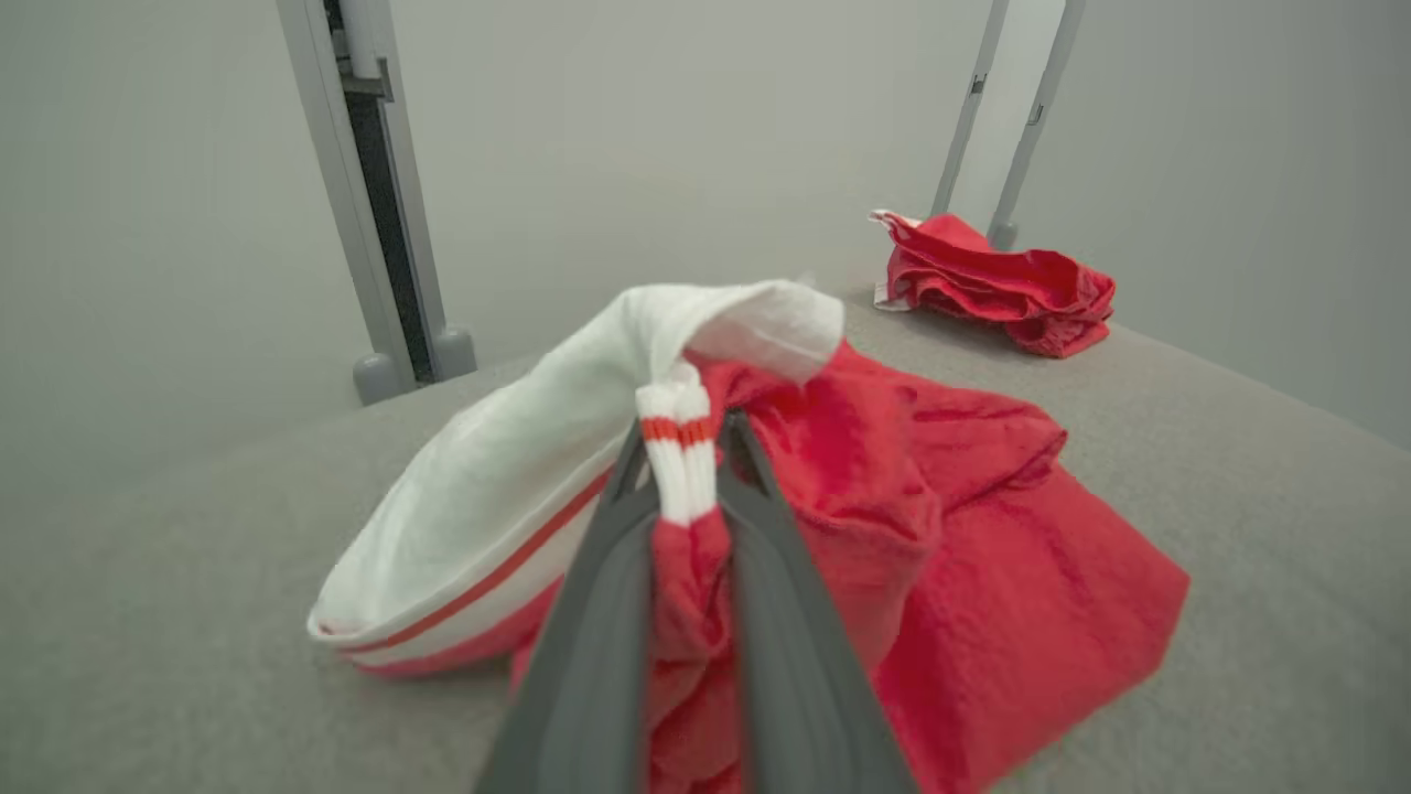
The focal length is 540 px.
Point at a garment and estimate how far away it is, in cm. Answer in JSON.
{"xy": [1026, 290], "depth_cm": 33.6}
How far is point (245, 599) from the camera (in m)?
0.174
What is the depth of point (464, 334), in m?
0.604
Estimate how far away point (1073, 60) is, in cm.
92.6
